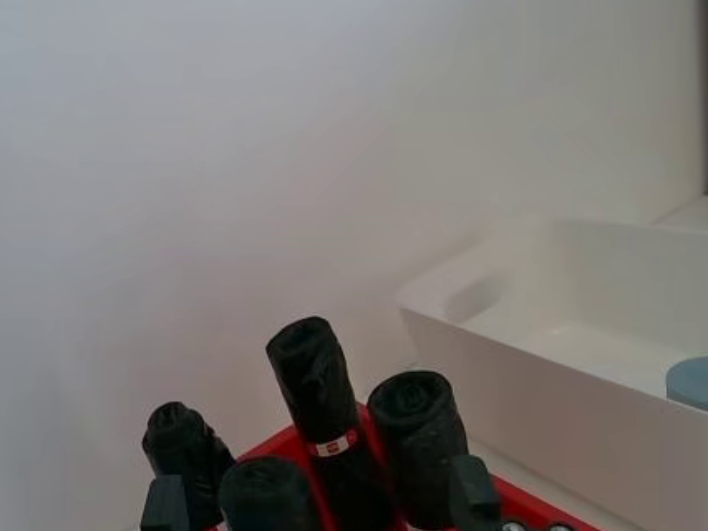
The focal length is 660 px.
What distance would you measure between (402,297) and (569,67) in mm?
340

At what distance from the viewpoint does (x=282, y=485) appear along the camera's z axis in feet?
0.904

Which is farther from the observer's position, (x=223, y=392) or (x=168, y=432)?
(x=223, y=392)

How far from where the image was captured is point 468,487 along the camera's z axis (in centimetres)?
17.4

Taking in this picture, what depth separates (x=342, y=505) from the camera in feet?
1.426

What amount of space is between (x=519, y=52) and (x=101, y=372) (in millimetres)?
500

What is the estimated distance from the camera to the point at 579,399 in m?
0.396

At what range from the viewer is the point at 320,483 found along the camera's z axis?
1.426 feet

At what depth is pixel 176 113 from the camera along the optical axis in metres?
0.493

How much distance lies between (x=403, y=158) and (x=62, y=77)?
12.10 inches

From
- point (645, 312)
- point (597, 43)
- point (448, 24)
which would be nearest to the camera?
point (645, 312)

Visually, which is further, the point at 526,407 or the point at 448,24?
the point at 448,24

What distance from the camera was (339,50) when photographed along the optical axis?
56.2 centimetres

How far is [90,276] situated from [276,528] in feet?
0.926

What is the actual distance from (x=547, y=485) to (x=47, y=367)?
0.370 m

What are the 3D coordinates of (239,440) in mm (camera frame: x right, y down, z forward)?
(-102, 155, 571)

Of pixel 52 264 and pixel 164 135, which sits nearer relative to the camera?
pixel 52 264

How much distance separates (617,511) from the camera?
0.418m

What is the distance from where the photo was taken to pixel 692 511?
0.365m

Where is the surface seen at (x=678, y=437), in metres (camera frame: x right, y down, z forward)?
(0.165, 0.088, 0.347)

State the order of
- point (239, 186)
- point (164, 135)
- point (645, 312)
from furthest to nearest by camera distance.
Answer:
1. point (645, 312)
2. point (239, 186)
3. point (164, 135)

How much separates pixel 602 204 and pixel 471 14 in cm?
28.5

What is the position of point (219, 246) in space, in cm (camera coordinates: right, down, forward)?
(-11.1, -1.6, 53.1)
